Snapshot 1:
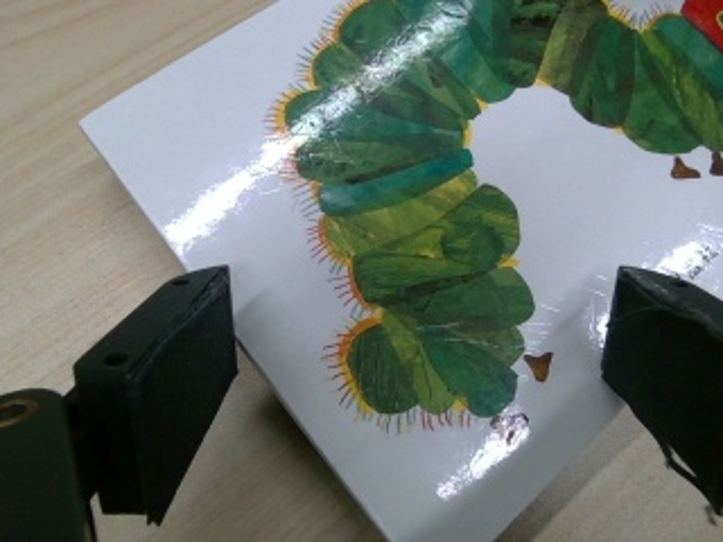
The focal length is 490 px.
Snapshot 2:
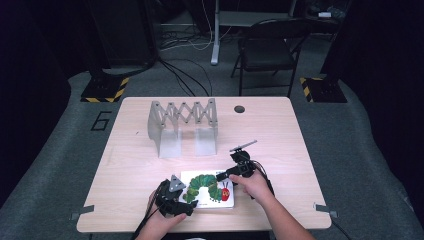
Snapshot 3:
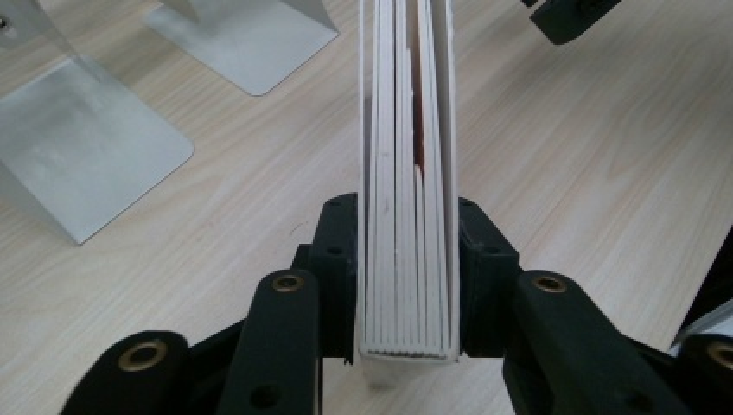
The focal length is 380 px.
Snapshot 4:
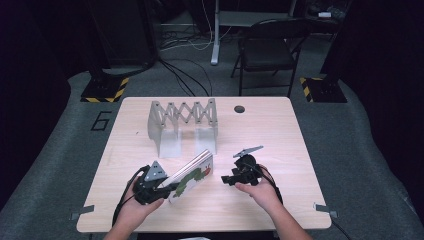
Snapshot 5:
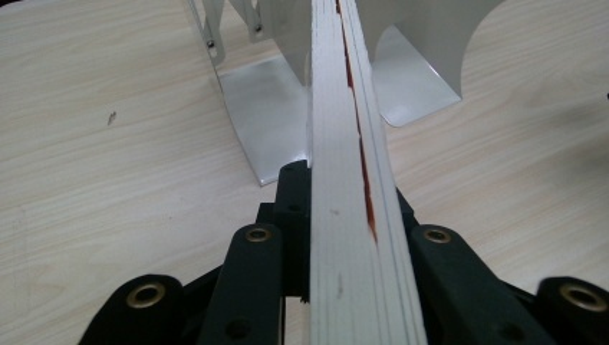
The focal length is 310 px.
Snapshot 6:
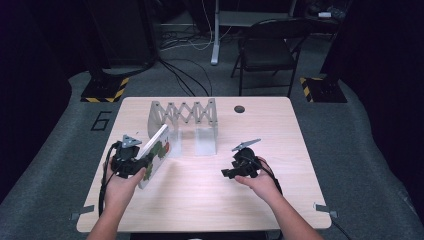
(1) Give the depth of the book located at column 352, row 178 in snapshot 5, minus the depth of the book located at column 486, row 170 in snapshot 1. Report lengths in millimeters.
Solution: -34 millimeters.
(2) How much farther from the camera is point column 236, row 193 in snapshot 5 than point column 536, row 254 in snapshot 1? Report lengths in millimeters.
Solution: 160 millimeters.
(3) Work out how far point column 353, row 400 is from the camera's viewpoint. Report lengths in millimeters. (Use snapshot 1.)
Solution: 94 millimeters.
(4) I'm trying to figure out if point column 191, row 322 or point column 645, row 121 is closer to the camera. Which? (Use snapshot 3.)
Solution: Point column 191, row 322.
